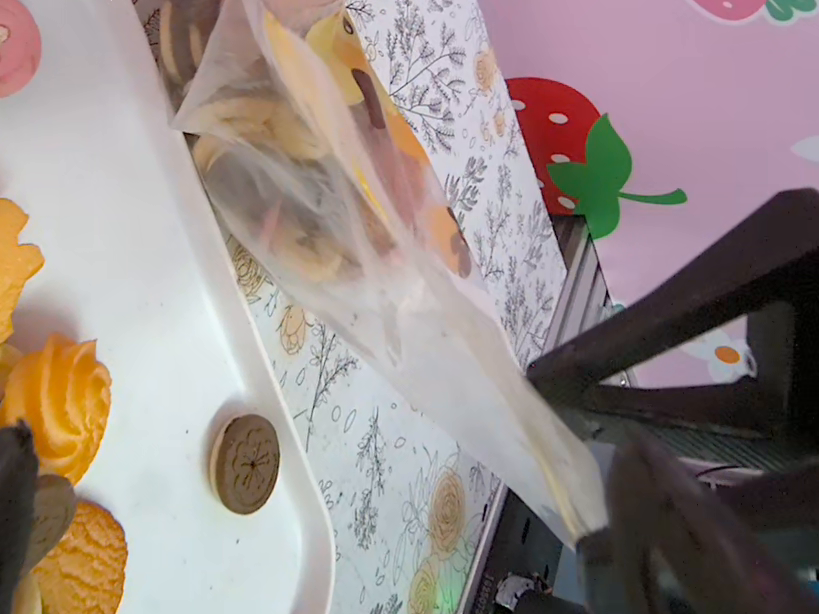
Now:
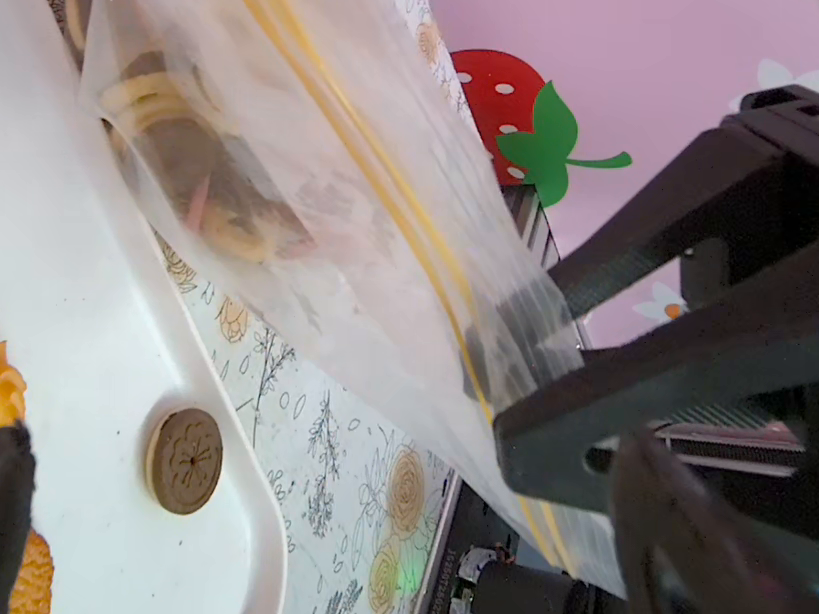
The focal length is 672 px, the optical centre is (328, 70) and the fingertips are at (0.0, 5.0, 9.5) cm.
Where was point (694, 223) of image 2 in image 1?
[762, 286]
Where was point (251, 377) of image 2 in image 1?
[306, 389]
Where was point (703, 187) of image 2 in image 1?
[774, 254]
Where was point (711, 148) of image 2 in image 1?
[785, 215]
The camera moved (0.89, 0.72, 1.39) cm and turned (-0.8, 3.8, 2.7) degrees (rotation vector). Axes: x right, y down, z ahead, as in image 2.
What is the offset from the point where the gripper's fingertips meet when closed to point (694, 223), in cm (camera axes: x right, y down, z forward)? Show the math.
Same point in image 1: (762, 286)
Lens distortion: small, but non-square pixels can throw off triangulation
Depth by eye ~ 14.0 cm
Right of the camera ~ 7.6 cm
Down from the camera ~ 3.0 cm
From the fingertips = (right, down, depth) - fingertips = (7.6, 3.0, 14.0) - (0.0, 5.0, 9.5) = (7.6, -2.0, 4.5) cm
If I closed now, would that point be between the fingertips? no
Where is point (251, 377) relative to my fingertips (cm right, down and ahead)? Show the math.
Same point in image 1: (306, 389)
Lens distortion: small
Corrected for the turn = (306, 389) rotated by (0.8, -3.8, -2.7) degrees = (276, 380)
Disparity in x = 276 - 251 = 25 px
Pixels from centre = 276 - 328 = -52 px
Depth = (focal length * move right - pixels from centre * move ahead) / disparity = (672 * 0.89 - (-52) * 1.39) / 25 = (598.08 - (-72.28)) / 25 = 670.36 / 25 = 26.8 cm
Right of the camera ~ -3.1 cm
Down from the camera ~ 11.4 cm
From the fingertips = (right, down, depth) - fingertips = (-3.1, 11.4, 26.8) - (0.0, 5.0, 9.5) = (-3.1, 6.4, 17.3) cm
If I closed now, would that point be between the fingertips? no
